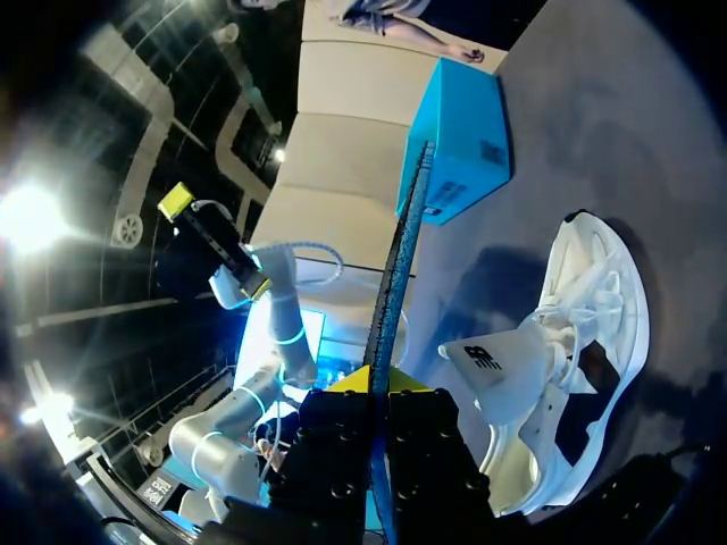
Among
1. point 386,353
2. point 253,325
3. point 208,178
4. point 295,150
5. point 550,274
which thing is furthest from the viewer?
point 208,178

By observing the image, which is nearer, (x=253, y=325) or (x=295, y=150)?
(x=253, y=325)

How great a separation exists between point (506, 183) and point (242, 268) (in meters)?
0.42

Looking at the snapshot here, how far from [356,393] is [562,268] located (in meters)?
0.19

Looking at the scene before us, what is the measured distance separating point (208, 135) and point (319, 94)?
309.1 centimetres

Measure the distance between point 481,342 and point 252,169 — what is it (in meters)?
5.99

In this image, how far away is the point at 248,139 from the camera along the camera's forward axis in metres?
4.09

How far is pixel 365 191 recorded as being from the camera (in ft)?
6.45

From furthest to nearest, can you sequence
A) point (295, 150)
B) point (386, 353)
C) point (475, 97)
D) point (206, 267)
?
point (295, 150)
point (475, 97)
point (206, 267)
point (386, 353)

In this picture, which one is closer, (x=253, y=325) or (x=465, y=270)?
(x=465, y=270)

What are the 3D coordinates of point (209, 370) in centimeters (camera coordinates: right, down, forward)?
(-413.0, 222.2, 441.8)

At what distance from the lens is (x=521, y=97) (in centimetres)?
28.0

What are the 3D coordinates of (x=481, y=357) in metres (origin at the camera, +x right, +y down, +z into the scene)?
(0.058, 0.044, 0.123)

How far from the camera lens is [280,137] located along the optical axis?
4614mm

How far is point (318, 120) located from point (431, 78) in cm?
199.3

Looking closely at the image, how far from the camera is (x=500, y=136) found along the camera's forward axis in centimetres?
33.9

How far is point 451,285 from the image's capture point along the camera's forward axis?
0.55 m

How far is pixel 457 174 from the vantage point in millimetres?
375

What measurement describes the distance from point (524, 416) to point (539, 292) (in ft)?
0.65

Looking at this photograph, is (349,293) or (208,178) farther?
(208,178)

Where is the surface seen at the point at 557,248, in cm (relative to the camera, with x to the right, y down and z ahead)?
(16.2, -2.9, 17.2)

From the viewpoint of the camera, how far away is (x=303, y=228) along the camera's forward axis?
1829 millimetres

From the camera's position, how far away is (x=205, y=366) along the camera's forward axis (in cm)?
425.6
